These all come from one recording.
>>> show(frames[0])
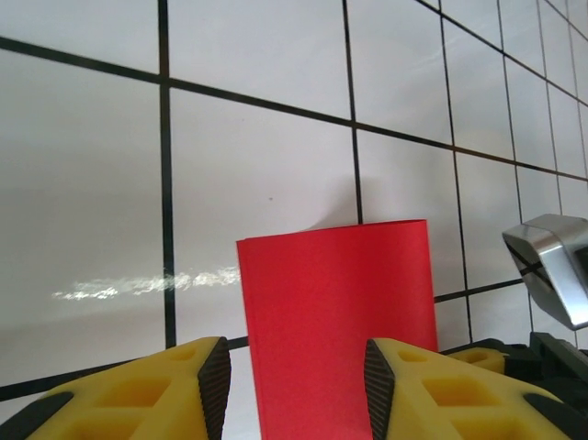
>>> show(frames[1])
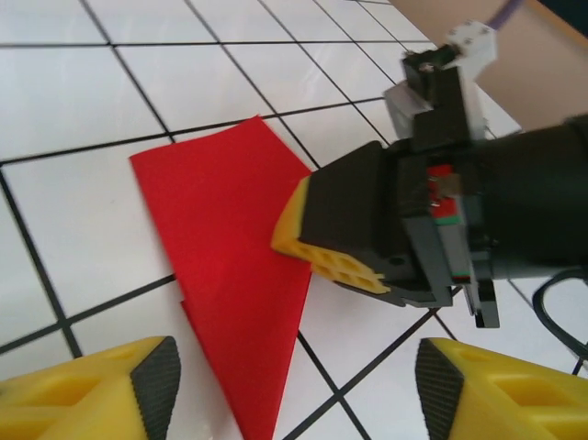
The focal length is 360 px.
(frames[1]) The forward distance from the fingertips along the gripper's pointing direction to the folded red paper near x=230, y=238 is 125 millimetres.
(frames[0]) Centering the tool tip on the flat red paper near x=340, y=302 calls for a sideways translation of 20 millimetres to the right.
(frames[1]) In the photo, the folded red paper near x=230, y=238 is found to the left of the gripper.
